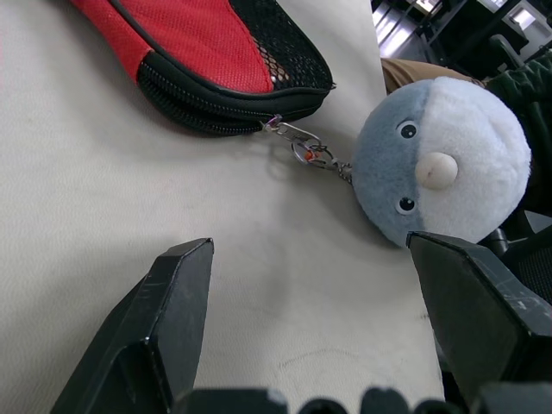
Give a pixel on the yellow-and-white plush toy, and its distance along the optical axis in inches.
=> I can't find the yellow-and-white plush toy in this picture.
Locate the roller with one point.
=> This image doesn't seem to have a roller in it.
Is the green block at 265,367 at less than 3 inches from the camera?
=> I can't tell, because I don't see any green block.
